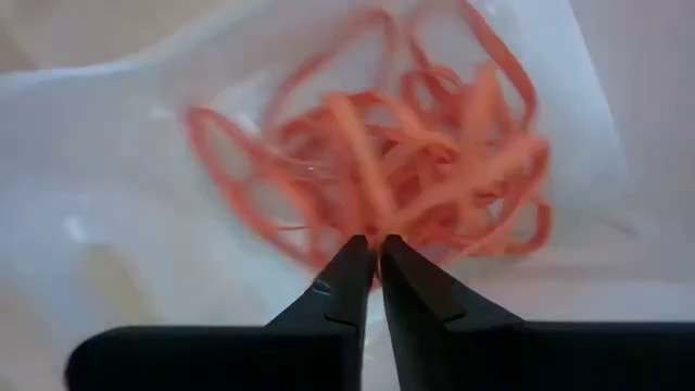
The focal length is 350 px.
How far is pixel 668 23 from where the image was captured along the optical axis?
14.3 cm

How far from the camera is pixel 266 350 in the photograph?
3.4cm

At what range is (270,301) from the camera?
0.17m

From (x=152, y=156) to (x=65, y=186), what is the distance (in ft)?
0.15

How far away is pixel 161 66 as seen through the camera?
0.502ft

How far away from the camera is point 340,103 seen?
4.99 inches

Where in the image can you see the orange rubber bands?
(413, 152)

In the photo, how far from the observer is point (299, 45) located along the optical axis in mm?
140

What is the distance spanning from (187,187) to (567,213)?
0.555 feet

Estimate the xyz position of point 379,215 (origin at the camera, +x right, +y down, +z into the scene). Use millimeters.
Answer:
(11, 7, 121)

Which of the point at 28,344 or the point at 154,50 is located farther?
the point at 28,344

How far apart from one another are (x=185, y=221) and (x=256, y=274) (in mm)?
42

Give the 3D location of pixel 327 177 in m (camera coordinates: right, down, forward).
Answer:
(-0.007, -0.007, 0.141)

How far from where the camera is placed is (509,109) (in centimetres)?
14.1

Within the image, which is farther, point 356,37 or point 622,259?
point 622,259

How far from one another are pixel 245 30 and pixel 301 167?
0.06 metres

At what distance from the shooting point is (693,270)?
16.1 centimetres
